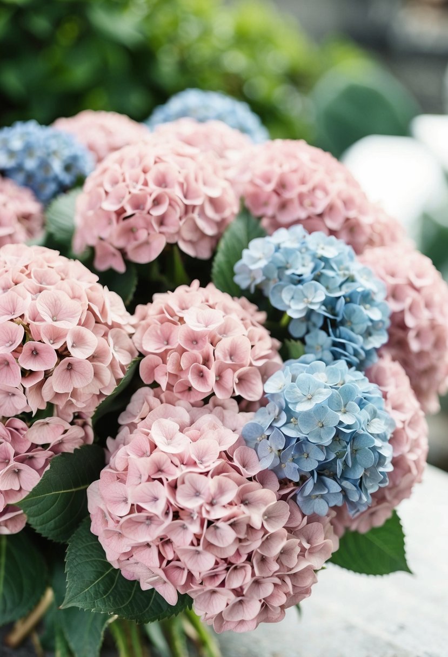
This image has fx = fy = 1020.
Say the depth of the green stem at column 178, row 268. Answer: Measured from the camera, the green stem at column 178, row 268 is 89.6 cm away.
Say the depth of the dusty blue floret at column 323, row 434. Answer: Measured from the camera, the dusty blue floret at column 323, row 434 is 71.6 cm away.
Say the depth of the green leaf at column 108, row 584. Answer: Measured from the camera, the green leaf at column 108, row 584 is 75.8 cm away.
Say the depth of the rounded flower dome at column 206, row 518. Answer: Measured from the camera, the rounded flower dome at column 206, row 518 is 69.6 cm away.
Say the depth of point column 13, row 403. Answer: Measured from the camera, point column 13, row 403 is 74.8 cm away.
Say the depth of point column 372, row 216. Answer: Measured from the camera, point column 372, row 216 is 92.6 cm away.
